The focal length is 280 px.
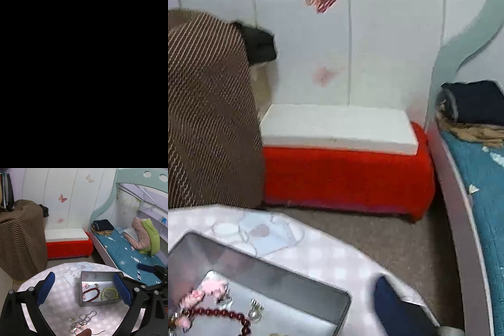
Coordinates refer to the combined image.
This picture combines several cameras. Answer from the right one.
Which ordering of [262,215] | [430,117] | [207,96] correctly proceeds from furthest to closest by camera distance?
[430,117] → [207,96] → [262,215]

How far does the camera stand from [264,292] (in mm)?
219

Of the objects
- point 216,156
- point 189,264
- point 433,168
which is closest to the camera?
point 189,264

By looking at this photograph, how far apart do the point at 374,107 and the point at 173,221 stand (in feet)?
3.609

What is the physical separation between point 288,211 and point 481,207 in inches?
32.39

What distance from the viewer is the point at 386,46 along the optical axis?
1.108m

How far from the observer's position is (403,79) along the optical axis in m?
1.190

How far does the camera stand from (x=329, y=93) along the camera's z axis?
1259mm

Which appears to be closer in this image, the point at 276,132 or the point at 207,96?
the point at 207,96

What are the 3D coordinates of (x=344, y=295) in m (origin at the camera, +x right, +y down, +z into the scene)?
(0.009, 0.082, 0.169)

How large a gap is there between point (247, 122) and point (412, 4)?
833 millimetres

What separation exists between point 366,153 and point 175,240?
0.842 meters

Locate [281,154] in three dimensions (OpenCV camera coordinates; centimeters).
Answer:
(-20.8, -5.2, 104.8)

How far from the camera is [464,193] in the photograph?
2.712 feet

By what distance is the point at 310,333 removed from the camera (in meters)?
0.202

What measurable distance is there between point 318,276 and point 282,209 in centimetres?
102.8

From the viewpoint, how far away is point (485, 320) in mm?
517

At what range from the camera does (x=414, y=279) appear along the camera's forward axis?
1002mm

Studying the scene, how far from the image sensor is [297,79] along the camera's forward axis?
4.001 ft

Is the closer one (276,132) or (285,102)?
(276,132)

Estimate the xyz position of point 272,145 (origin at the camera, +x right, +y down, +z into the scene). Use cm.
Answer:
(-24.4, -8.8, 107.0)

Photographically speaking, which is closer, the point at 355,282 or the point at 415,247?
the point at 355,282

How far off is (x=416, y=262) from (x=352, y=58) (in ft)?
2.897
